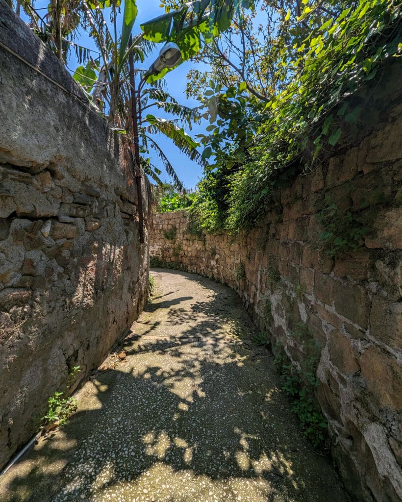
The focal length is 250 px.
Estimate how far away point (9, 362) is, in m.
1.56
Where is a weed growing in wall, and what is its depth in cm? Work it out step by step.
Position in the image: (303, 385)
Endpoints: (294, 329), (315, 446)
Size in the image = √((315 - 294)² + (446 - 329)²) = 119 px
True size ≈ 95.0 cm
Distance from the camera = focal length × true size / size in the image = 250 × 95.0 / 119 = 199.6 cm
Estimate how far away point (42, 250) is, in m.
1.80
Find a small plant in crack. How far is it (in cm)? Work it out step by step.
Position in the image: (61, 404)
Endpoints: (45, 427), (79, 366)
Size in the image = √((79 - 45)² + (427 - 366)²) = 70 px
True size ≈ 52.4 cm
Distance from the camera = focal length × true size / size in the image = 250 × 52.4 / 70 = 187.1 cm
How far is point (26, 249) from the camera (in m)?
1.70
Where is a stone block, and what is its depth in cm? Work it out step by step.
Position in the image: (382, 377)
Endpoints: (369, 347), (396, 411)
Size in the image = √((396 - 369)² + (411 - 347)²) = 69 px
True size ≈ 37.3 cm
Distance from the camera = focal length × true size / size in the image = 250 × 37.3 / 69 = 135.1 cm
